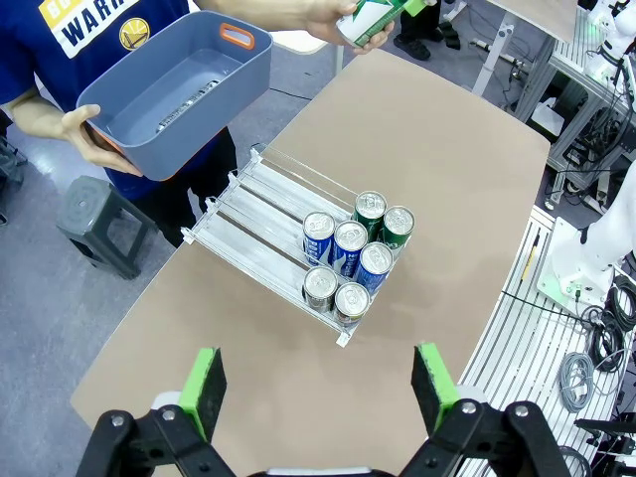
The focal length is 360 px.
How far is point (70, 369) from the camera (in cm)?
136.3
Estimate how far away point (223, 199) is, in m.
0.725
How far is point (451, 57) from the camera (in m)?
2.282
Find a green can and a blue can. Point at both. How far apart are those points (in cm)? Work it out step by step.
Green can: at (370, 203), depth ~ 57.3 cm
Blue can: at (350, 236), depth ~ 54.8 cm
Gap across the image ~ 6.4 cm
Depth gap = 57.3 - 54.8 = 2.5 cm
Total distance = sqrt(gap across the image**2 + depth gap**2) = sqrt(6.4**2 + 2.5**2) = 6.9 cm
